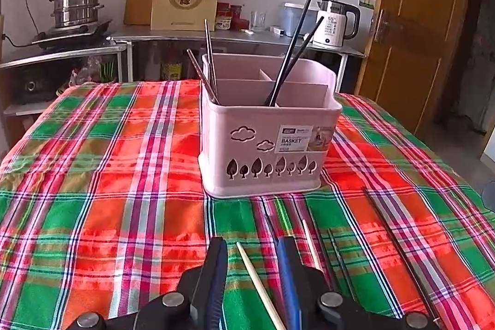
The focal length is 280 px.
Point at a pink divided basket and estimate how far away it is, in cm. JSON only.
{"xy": [257, 150], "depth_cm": 29.9}
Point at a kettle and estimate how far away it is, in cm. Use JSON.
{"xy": [331, 33], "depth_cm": 117.9}
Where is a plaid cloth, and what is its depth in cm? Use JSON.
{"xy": [93, 216], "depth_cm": 25.8}
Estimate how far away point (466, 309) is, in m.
0.213
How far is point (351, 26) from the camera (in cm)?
120.1
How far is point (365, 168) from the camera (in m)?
0.405
